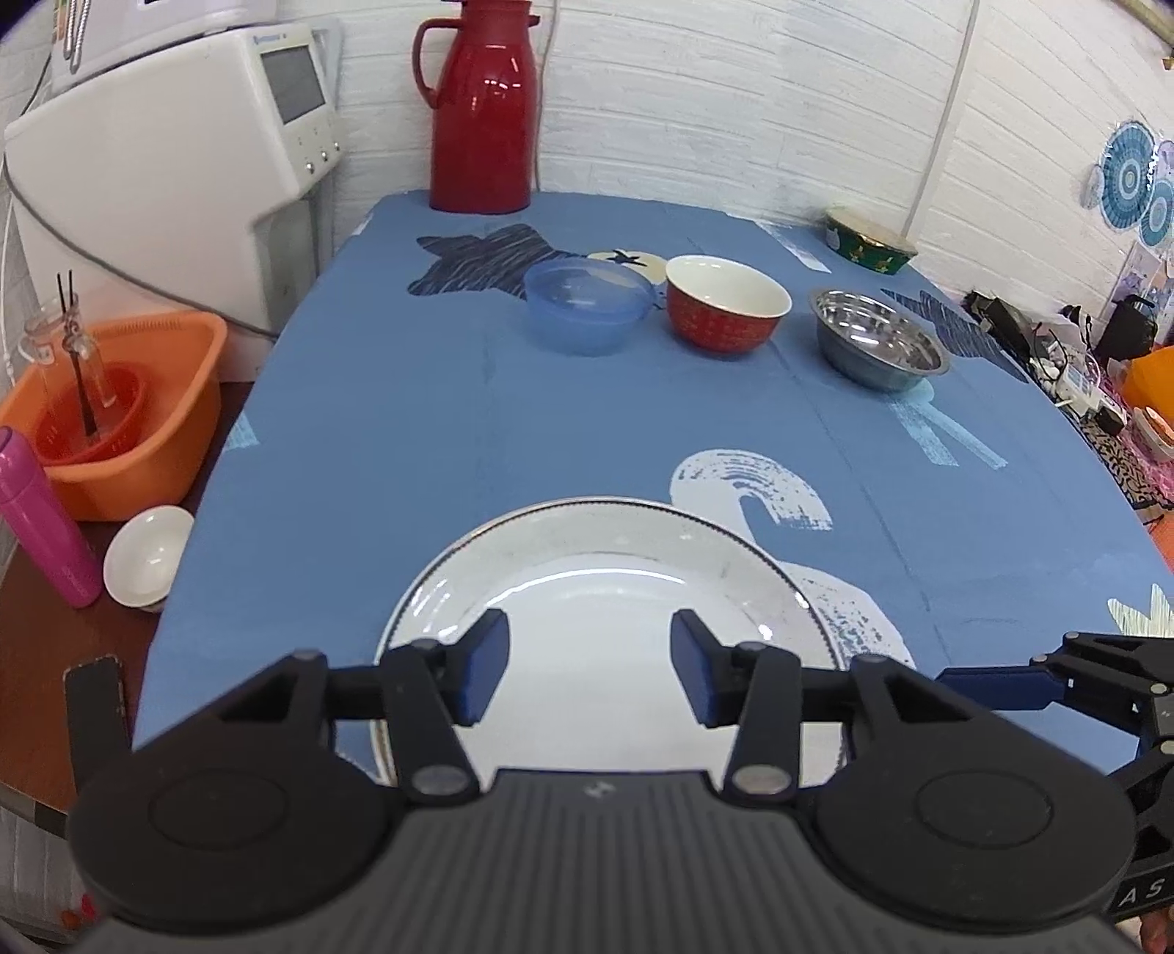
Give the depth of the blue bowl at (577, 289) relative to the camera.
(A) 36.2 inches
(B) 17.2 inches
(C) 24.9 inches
(B)
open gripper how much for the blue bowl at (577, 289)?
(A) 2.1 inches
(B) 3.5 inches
(B)
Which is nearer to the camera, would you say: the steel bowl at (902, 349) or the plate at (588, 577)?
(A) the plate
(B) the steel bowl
(A)
